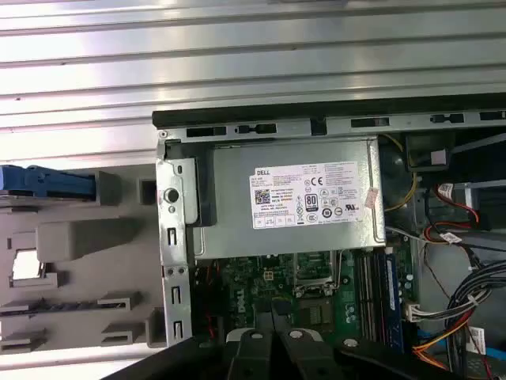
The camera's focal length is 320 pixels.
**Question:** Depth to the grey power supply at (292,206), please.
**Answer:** Estimated at 9in.

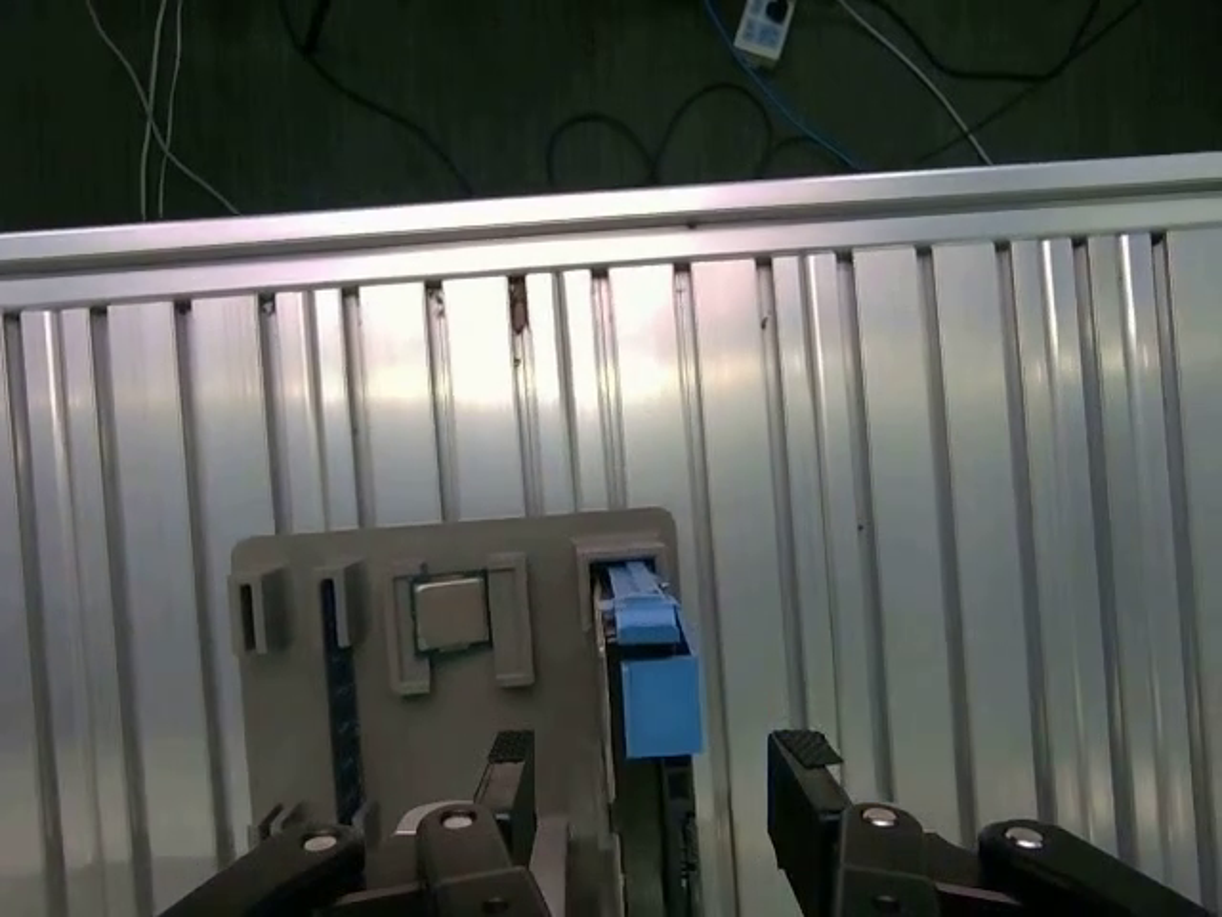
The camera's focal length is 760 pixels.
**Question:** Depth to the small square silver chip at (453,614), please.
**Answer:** Estimated at 14in.

